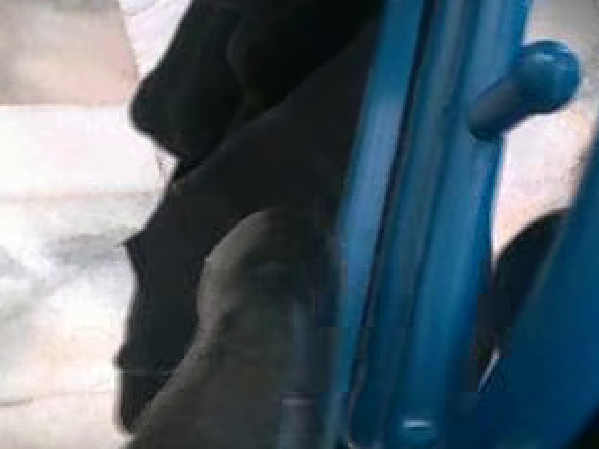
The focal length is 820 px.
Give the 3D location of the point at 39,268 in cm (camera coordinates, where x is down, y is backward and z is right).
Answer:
(4.6, -85.2, -26.5)

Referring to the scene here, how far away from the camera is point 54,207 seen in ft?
2.897

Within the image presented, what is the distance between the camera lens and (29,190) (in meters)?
0.887

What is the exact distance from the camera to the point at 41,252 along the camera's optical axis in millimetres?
860

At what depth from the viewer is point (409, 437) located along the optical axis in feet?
0.298

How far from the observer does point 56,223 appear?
87.6 centimetres

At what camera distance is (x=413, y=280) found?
0.329ft

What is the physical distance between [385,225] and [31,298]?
2.559 ft

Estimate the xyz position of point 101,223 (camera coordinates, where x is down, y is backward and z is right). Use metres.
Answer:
(-0.001, -0.882, -0.210)

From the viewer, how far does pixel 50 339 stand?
82.0 cm

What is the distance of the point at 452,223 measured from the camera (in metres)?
0.098

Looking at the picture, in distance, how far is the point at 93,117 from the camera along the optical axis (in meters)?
0.934

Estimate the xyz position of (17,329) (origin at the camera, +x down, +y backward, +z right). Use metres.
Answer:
(0.105, -0.820, -0.278)
